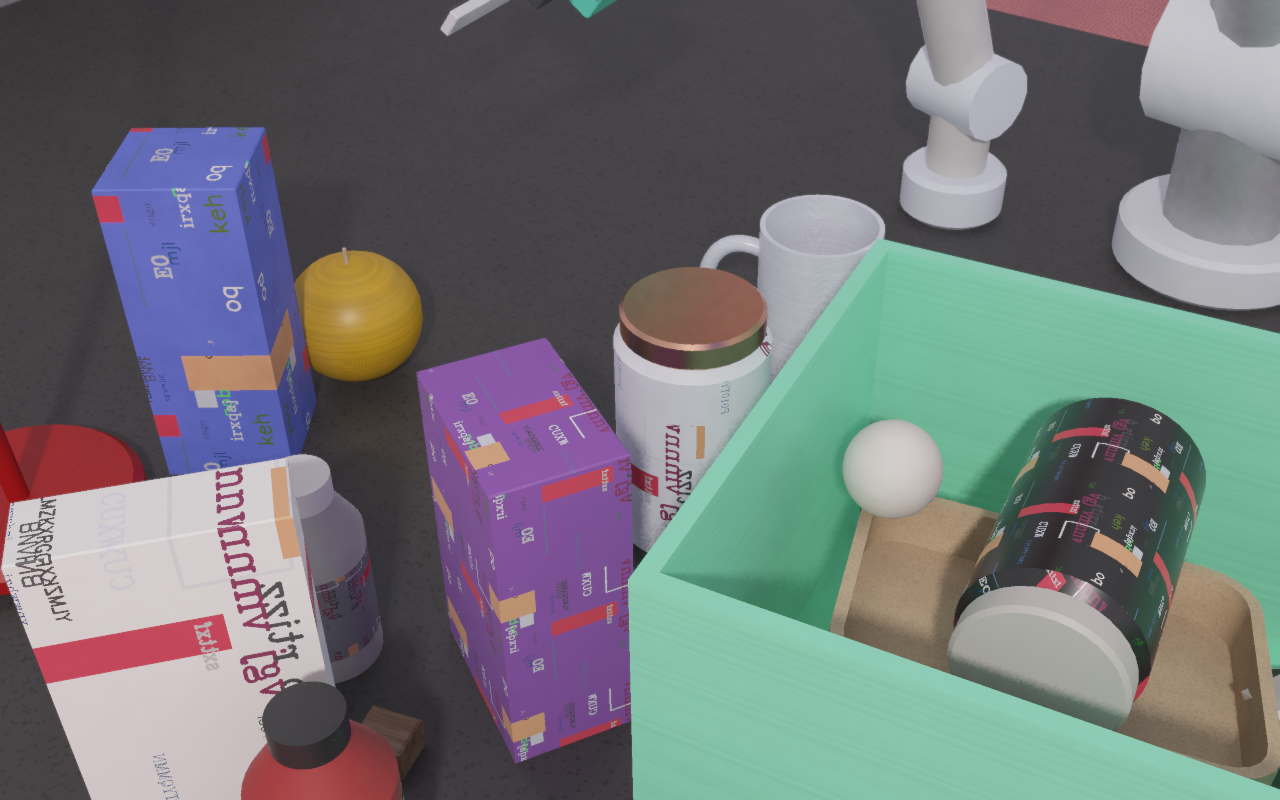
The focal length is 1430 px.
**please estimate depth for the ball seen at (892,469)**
approximately 59.5 centimeters

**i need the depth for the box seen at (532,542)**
approximately 57.7 centimeters

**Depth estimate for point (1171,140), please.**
approximately 112.9 centimeters

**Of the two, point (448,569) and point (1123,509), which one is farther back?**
point (448,569)

